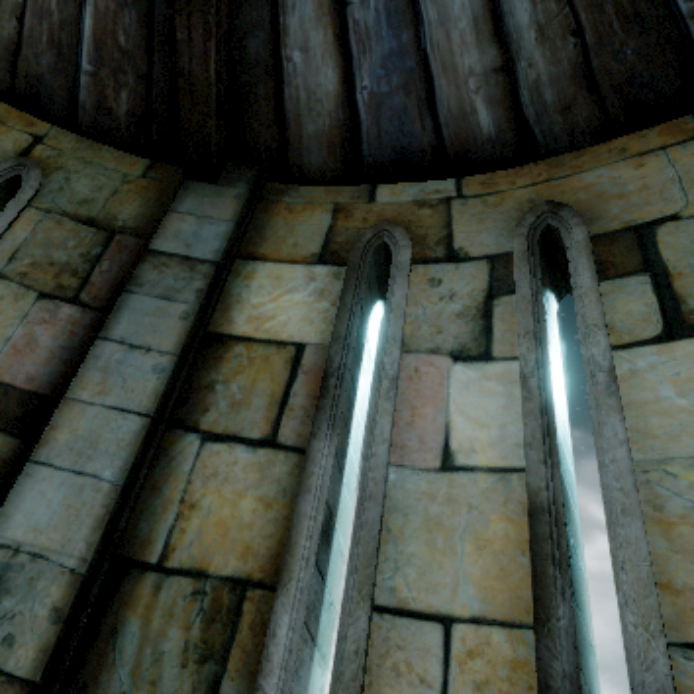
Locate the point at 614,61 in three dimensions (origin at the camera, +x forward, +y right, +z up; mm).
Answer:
(3491, 1405, 1547)

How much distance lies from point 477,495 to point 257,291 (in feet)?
5.49

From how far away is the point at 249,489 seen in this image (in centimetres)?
288

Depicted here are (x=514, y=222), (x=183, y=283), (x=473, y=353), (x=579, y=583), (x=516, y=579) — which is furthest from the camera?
(x=514, y=222)

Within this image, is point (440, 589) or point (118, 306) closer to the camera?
point (440, 589)

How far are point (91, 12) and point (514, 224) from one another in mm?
2891

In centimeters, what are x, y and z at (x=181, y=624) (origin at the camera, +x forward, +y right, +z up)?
(252, -66, -106)

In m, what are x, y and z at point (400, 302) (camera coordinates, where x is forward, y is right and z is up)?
(3.46, 0.27, 0.26)

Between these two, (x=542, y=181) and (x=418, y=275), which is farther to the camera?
(x=542, y=181)

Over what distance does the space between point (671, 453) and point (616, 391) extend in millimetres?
306

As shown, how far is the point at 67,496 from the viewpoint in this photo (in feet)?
8.69

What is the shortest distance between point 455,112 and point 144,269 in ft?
6.89

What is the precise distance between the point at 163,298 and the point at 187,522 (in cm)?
125

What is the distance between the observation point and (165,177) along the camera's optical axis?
14.0ft

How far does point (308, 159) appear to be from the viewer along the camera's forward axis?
4190 mm

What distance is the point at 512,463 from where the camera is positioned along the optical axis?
278 centimetres

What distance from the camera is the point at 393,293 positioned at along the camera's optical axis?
3.55 meters

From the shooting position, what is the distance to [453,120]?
12.6 feet

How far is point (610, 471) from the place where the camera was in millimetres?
2609

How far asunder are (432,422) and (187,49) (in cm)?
244

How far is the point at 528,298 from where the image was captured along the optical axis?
3267 mm

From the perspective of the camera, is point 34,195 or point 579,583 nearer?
point 579,583

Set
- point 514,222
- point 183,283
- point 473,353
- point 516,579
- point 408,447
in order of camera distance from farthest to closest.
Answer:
1. point 514,222
2. point 183,283
3. point 473,353
4. point 408,447
5. point 516,579
